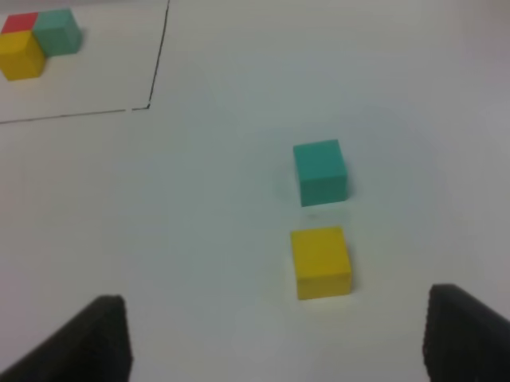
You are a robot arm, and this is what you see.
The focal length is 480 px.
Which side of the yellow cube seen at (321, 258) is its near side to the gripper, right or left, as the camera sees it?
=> Left.
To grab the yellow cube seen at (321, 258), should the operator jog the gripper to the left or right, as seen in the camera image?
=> Right.
